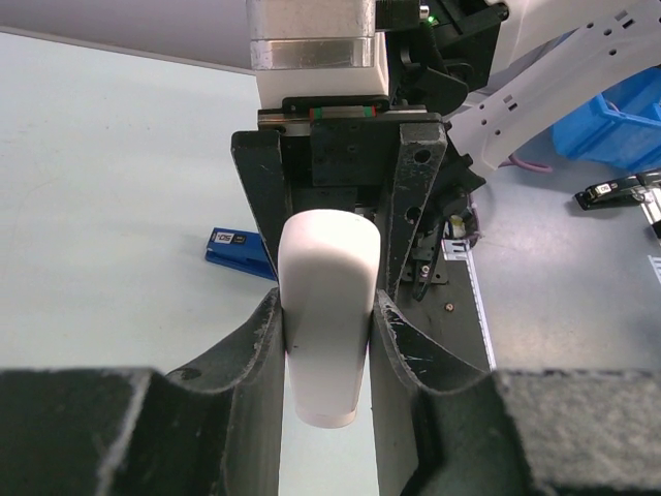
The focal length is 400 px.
The range from the camera to the spot at pixel (475, 253) is 22.5 inches.
The spot at pixel (465, 328) is at a depth of 20.0 inches.
Seen from the camera, the spot at pixel (592, 202) lies at a depth of 26.4 inches.
Of the two, the spot at pixel (208, 244) and the spot at pixel (401, 340), the farther is the spot at pixel (208, 244).
